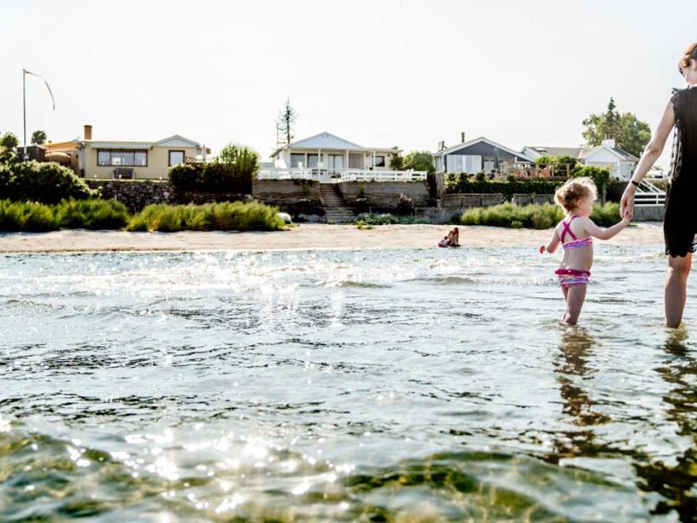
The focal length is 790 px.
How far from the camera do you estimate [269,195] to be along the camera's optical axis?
43.9 meters

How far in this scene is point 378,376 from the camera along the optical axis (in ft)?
15.8

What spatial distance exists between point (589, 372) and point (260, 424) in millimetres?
2075

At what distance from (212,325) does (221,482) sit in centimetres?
469

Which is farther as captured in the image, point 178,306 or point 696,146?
point 178,306

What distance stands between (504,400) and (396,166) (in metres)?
58.2

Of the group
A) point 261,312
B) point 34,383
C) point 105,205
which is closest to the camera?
point 34,383

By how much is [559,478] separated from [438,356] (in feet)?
8.59

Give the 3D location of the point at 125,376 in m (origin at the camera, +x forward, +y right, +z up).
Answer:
(4.99, -1.38, -0.71)

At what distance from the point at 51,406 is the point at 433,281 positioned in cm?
923

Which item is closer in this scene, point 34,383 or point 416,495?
point 416,495

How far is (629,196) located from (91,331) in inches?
189

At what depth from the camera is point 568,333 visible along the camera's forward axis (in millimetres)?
6358

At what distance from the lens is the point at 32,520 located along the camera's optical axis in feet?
8.71

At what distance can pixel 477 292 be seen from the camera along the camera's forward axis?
10.8 meters

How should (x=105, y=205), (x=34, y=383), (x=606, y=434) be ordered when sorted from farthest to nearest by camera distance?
(x=105, y=205) → (x=34, y=383) → (x=606, y=434)

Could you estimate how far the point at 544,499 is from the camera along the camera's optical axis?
8.82 feet

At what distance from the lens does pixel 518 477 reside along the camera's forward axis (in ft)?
9.49

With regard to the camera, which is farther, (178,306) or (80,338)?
(178,306)

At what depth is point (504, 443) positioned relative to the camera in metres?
3.28

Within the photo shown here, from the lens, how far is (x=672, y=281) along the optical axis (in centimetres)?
618

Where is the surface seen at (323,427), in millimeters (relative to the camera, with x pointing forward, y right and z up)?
(3638, -112, -758)

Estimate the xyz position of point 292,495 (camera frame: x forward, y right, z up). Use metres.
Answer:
(2.80, -0.20, -0.82)
